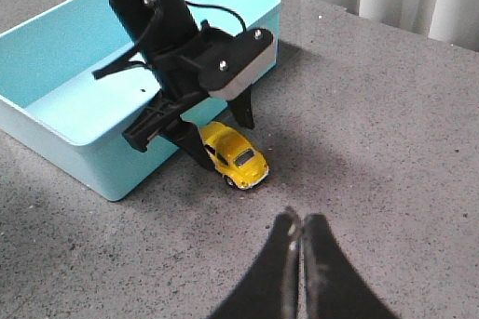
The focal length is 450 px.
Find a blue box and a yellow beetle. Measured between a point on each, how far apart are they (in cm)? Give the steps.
Blue box: pixel (71, 117), depth ~ 58.1 cm
Yellow beetle: pixel (239, 163), depth ~ 48.5 cm
Offset across the image ~ 22.9 cm
Depth offset = 58.1 - 48.5 = 9.6 cm
Distance = sqrt(offset across the image**2 + depth offset**2) = sqrt(22.9**2 + 9.6**2) = 24.8 cm
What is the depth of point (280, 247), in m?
0.093
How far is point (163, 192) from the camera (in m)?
0.496
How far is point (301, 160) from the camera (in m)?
0.528
